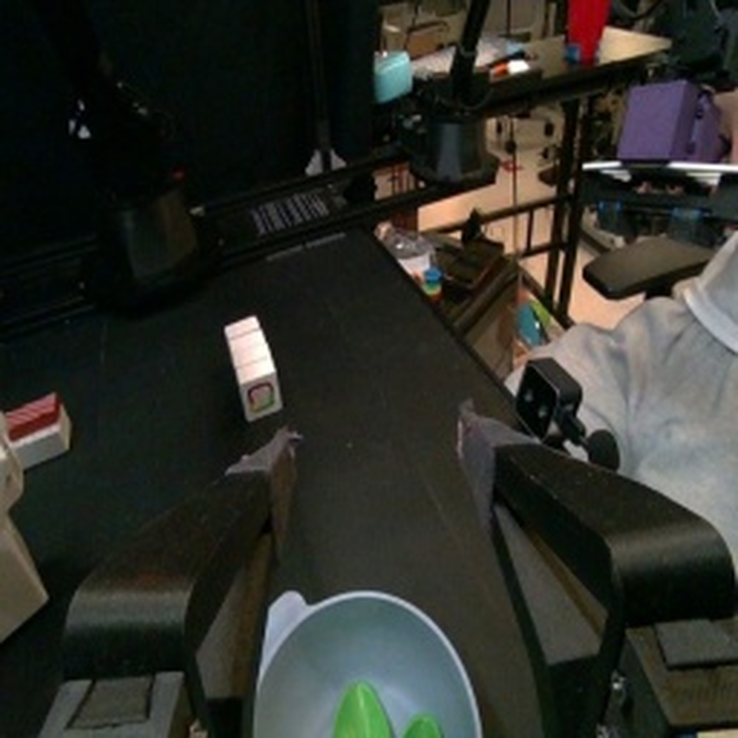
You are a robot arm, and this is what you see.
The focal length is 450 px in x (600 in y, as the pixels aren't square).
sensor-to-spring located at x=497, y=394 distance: not found
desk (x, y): x=347, y=376
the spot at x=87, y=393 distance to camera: 49.1 cm
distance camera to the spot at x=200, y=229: 70.5 cm
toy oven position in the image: no toy oven in this image
